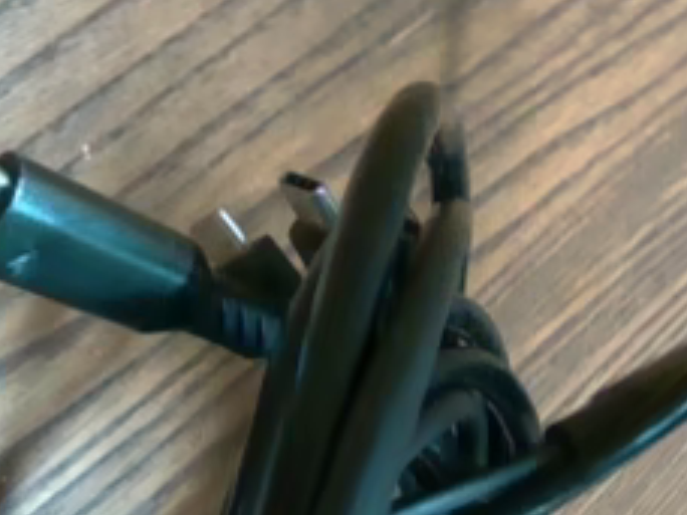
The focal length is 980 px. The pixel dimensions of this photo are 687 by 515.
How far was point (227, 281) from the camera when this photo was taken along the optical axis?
0.125 meters

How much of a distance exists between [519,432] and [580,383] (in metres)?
0.096

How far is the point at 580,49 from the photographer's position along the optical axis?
0.698ft

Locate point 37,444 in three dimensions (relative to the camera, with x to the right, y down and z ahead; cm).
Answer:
(-4.4, 2.7, 13.5)

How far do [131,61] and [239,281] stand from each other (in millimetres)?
39

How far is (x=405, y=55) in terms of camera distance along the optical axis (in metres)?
0.179

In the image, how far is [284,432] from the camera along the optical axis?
0.258ft

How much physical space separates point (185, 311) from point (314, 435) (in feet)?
0.154

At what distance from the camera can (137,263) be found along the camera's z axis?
113 mm

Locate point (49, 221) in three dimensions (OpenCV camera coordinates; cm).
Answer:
(-3.2, -0.4, 10.5)

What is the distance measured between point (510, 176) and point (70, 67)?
0.317 feet

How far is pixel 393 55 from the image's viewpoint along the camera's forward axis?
0.580 ft

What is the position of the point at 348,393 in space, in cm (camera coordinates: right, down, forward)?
(0.0, 1.1, 8.0)

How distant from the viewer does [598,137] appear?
0.220 m

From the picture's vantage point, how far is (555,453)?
13.2cm

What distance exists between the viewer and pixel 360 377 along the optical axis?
0.267 ft

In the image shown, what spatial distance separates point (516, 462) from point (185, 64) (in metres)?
0.075

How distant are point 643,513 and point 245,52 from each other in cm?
16.0
